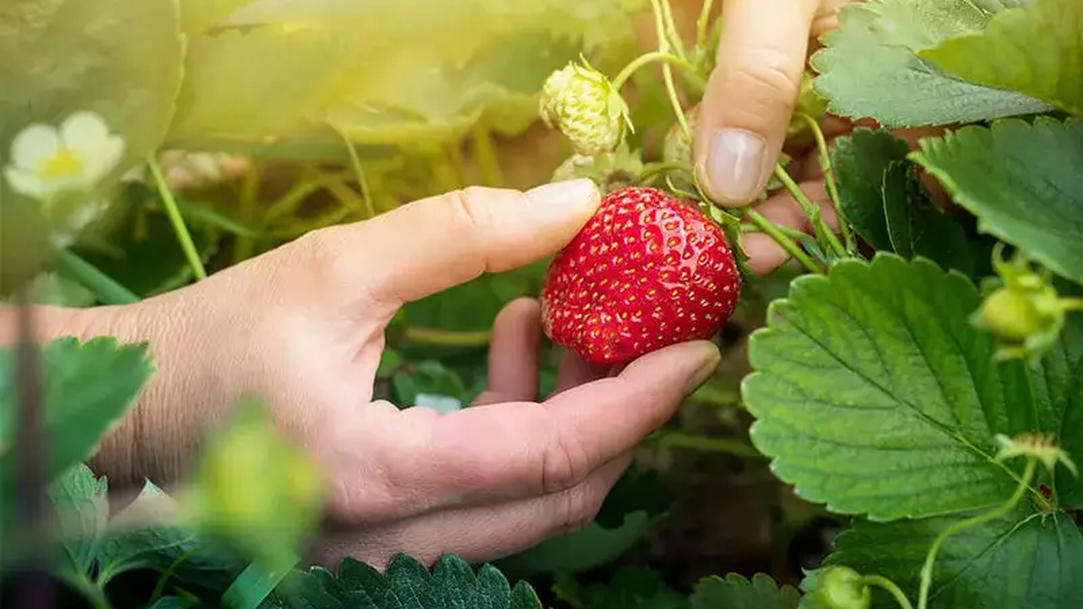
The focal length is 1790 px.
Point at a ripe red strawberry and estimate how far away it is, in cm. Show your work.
Location: (639, 279)
Edge pixels: (543, 321), (727, 241)
Span in the image = √((727 − 543)² + (321 − 241)²) = 201 px
Actual span ≈ 4.2 cm
Depth = focal length × actual span / span in the image = 1790 × 4.2 / 201 = 37.4 cm
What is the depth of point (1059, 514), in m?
0.323
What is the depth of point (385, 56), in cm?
46.3
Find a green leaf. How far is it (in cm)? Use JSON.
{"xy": [946, 397], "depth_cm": 31.6}
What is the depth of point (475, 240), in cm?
37.1
